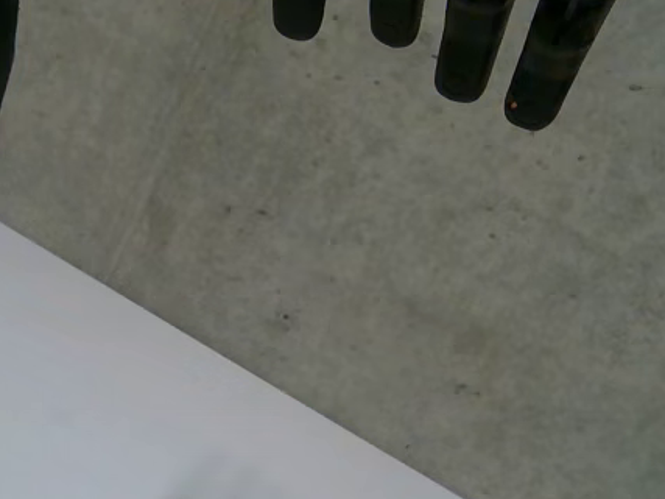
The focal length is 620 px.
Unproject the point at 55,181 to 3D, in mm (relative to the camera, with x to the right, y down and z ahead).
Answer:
(-332, -81, 708)

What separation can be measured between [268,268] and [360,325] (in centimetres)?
11.9

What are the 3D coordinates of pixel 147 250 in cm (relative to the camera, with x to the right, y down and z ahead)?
(-21.7, 0.1, 70.2)

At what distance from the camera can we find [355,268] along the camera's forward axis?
2.197ft

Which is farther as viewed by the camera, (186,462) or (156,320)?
(156,320)

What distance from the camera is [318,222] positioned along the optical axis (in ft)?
2.19

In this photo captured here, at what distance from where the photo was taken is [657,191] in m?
0.62

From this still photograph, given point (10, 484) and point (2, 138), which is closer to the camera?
point (10, 484)

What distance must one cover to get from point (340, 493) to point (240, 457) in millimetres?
100

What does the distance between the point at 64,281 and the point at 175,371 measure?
17.6cm

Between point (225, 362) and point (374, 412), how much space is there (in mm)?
177

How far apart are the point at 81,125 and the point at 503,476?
616mm

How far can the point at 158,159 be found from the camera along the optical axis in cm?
68.6

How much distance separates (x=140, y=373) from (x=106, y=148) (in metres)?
0.28

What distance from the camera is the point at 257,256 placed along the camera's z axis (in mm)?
684

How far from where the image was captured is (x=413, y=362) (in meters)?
0.67

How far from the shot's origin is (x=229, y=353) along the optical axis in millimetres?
702

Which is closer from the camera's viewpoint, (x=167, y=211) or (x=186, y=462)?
(x=186, y=462)

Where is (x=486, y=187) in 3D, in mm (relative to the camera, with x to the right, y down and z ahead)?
(154, -62, 639)

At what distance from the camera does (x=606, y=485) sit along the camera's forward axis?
66.1 centimetres

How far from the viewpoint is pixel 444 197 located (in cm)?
64.6
